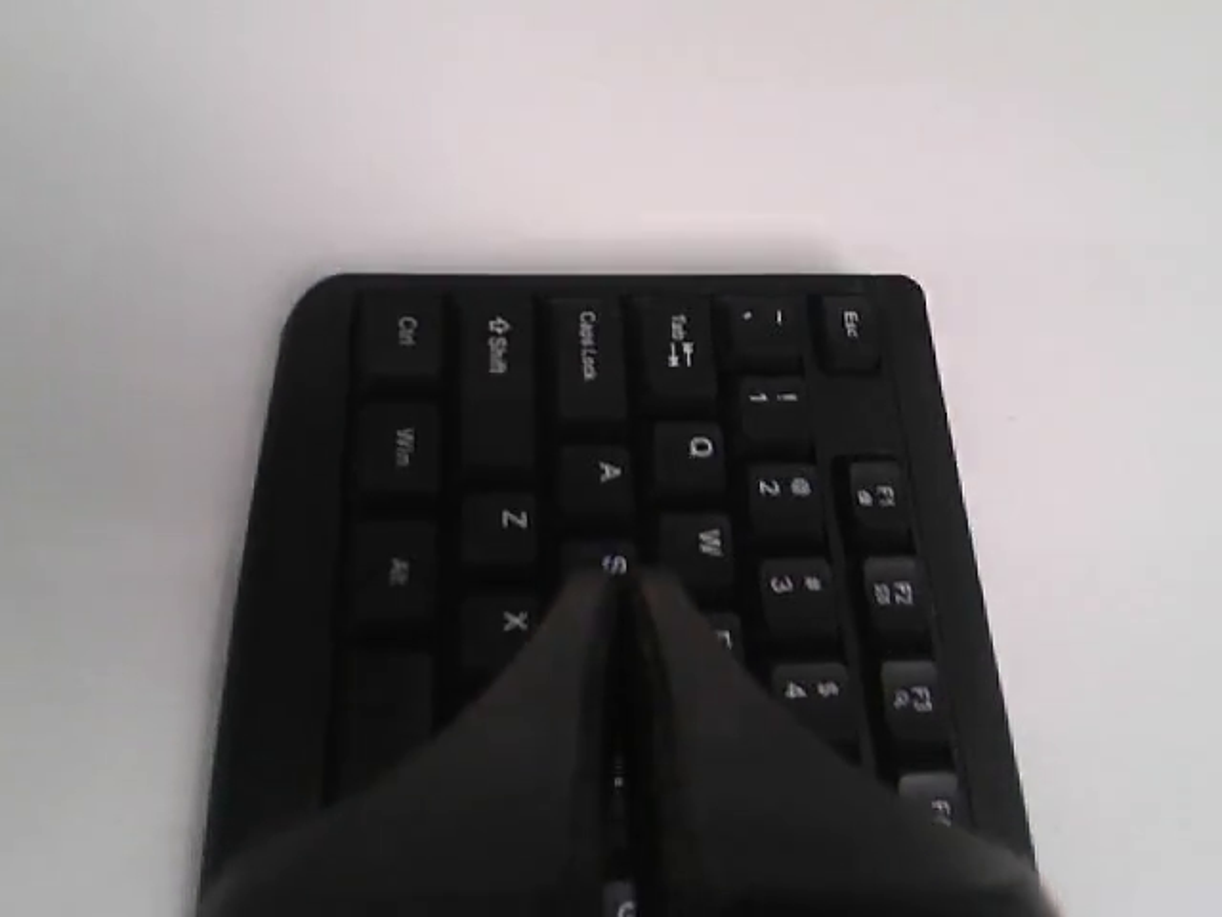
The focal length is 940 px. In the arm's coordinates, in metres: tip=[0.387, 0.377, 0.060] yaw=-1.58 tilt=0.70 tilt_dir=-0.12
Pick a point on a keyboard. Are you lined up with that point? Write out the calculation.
Keyboard: pixel (478, 438)
Going straight down, the gripper lands at: (574, 706)
Offset right in the picture ≈ -0.022 m
Offset up in the picture ≈ 0.049 m
Picture right, in the arm's axes = (cos(yaw), sin(yaw)) = (cos(-1.58), sin(-1.58)) = (-0.009, -1.000)
Picture up, in the arm's axes = (-sin(yaw), cos(yaw)) = (1.000, -0.009)
Move = offset right × picture right + offset up × picture up = -0.022 × (-0.009, -1.000) + 0.049 × (1.000, -0.009) = (0.049, 0.022) m
New position = tip + move = (0.387, 0.377) + (0.049, 0.022) = (0.436, 0.399) m
Distance to move = √(0.049² + 0.022²) = 0.054 m
Lined up (within 0.02 m)? 0.054 ≥ 0.02, so no
